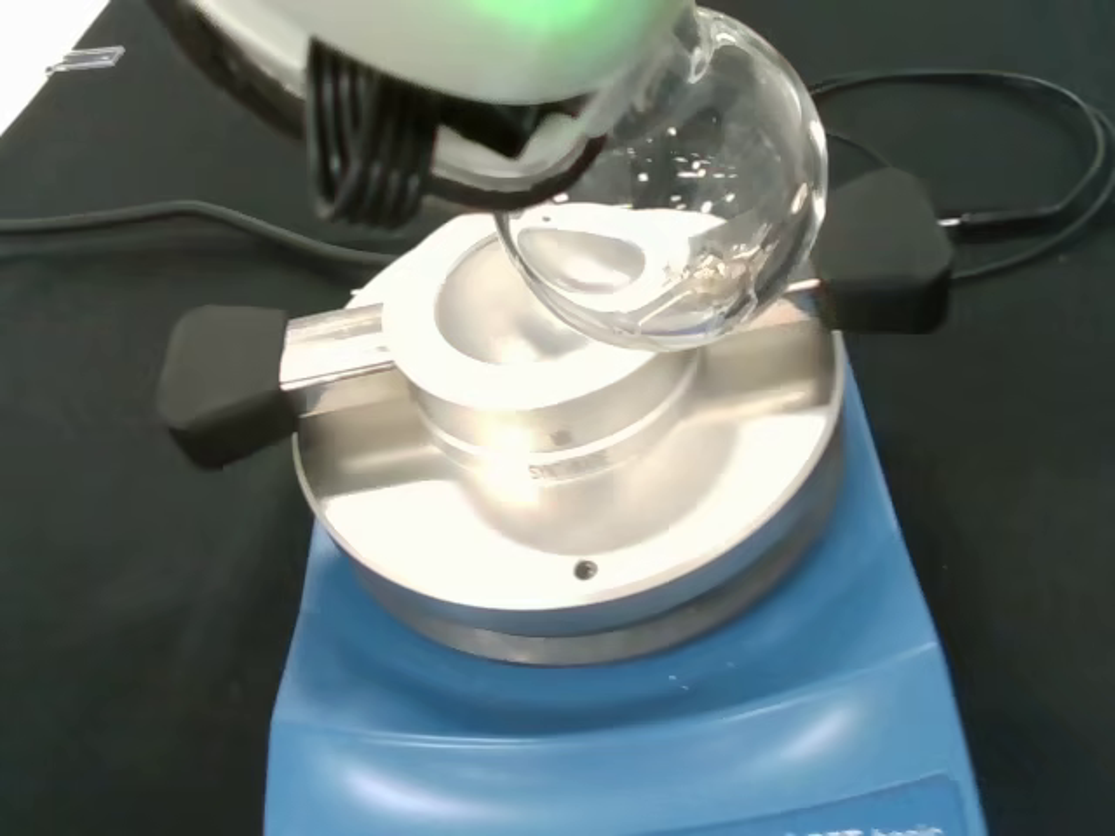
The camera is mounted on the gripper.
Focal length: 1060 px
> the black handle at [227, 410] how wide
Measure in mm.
Roughly 28 millimeters.
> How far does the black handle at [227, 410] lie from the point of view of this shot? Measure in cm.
That's 25.3 centimeters.
